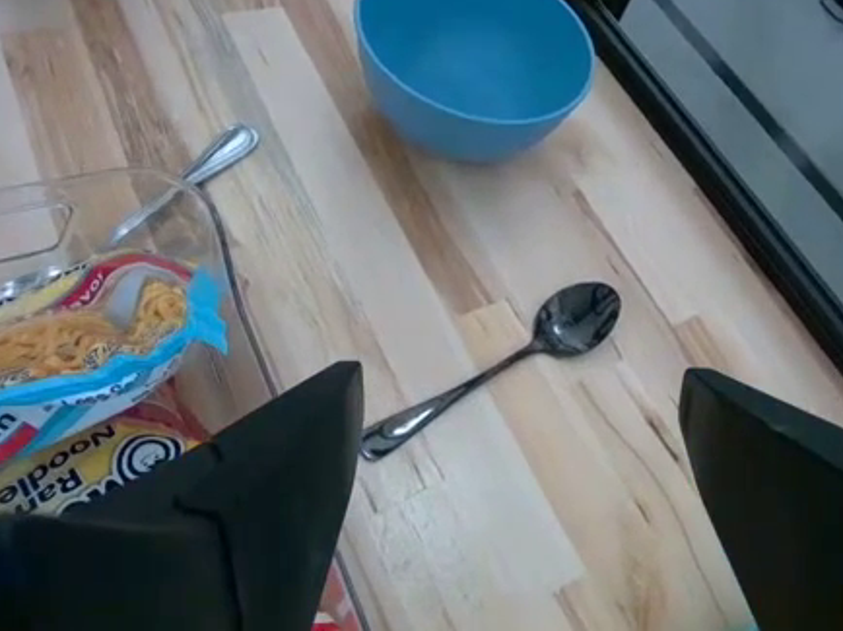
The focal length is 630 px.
Please report the distance between the fingertips and the spoon at (575,321).
About 10.0 inches
